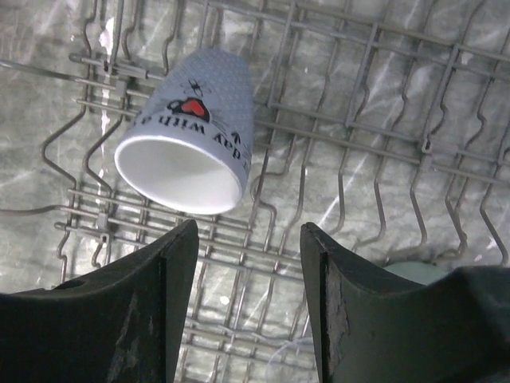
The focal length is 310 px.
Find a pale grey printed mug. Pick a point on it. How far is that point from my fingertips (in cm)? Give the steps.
Where the fingertips would meet: pixel (254, 224), depth ≈ 14.9 cm
Pale grey printed mug: pixel (162, 151), depth ≈ 17.3 cm
Forward = object depth − fingertip depth = 17.3 − 14.9 = 2.4 cm
Right of the fingertips ≈ -5.2 cm
Down from the fingertips ≈ -3.8 cm
Straight-line distance = √(forward² + right² + down²) = √(2.4² + (-5.2)² + (-3.8)²) = 6.9 cm
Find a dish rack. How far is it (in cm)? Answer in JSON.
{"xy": [383, 116], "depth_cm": 23.5}
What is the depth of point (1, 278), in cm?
27.6
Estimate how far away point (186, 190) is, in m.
0.19
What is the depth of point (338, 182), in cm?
24.6
